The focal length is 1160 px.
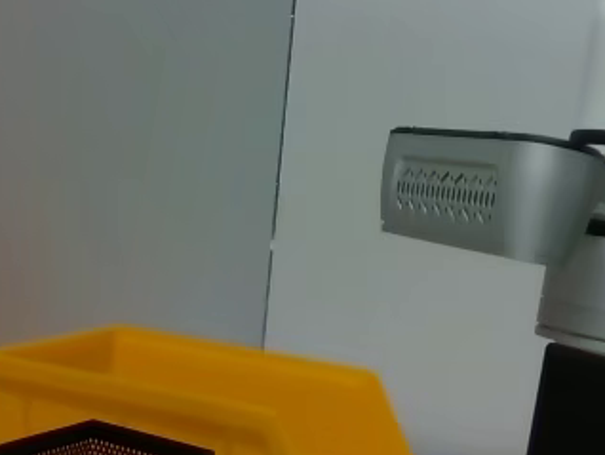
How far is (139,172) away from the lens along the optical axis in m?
0.84

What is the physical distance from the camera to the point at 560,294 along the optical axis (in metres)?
0.51

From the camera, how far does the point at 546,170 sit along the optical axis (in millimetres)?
474

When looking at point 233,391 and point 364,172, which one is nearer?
point 233,391

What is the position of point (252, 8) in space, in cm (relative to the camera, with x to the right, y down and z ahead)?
(-4.2, -18.4, 96.4)

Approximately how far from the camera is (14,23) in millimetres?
702

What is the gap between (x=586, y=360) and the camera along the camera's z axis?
49.4 centimetres

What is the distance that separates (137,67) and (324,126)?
0.24 metres

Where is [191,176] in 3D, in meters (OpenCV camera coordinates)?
(-0.087, -0.040, 0.907)

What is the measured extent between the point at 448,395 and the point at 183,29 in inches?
14.86

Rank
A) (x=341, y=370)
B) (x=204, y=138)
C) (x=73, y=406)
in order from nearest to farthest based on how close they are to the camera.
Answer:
(x=73, y=406) → (x=341, y=370) → (x=204, y=138)

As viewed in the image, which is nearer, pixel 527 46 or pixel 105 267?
pixel 105 267

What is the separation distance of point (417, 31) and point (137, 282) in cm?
33.1

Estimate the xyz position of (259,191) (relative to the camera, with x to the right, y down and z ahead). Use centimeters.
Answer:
(-3.7, -3.2, 101.4)

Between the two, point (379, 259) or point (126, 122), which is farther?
point (379, 259)

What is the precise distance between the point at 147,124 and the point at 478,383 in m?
0.36

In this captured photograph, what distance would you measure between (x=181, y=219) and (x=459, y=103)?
0.26 metres

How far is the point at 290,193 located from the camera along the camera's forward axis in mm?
1038

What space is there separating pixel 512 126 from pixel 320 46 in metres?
0.18

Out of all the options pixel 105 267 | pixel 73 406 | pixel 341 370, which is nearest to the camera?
pixel 73 406

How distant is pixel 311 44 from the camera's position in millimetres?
1028

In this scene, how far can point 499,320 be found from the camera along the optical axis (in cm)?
97.1

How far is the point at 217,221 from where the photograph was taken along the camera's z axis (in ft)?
3.13
